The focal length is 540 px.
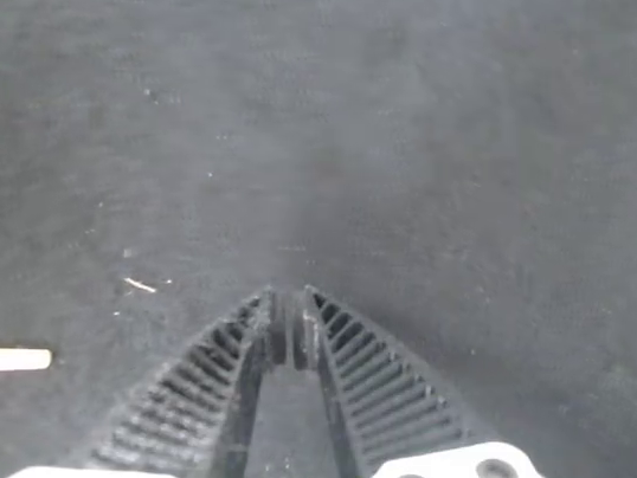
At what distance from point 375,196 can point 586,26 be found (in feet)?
0.237

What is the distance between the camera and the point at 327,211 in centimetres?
13.9

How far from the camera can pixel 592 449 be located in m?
0.136

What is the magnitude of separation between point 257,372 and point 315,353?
0.014 m

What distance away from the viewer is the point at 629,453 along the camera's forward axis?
136 millimetres

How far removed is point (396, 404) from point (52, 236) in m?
0.098

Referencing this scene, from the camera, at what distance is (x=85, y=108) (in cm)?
14.1

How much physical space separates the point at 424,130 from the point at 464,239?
3.0 centimetres

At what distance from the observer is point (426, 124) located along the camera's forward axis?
0.140m

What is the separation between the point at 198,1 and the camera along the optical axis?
5.59 inches

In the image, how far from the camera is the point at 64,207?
5.49 inches

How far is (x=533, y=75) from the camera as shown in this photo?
0.141 metres

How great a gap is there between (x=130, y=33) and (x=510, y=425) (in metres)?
0.141

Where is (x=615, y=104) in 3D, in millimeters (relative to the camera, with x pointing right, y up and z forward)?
(78, 35, 140)

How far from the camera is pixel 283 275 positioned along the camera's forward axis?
0.138 metres

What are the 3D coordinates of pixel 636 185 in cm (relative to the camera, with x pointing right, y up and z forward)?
(8.3, 1.4, 13.9)

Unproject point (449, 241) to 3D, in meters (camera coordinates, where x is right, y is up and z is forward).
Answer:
(0.034, -0.001, 0.139)
